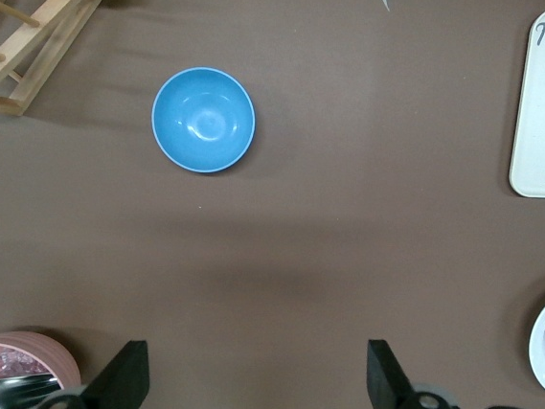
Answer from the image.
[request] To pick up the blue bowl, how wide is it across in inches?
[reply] About 5.3 in, judging by the image.
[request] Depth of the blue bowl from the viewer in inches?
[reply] Roughly 20.6 in from the viewpoint.
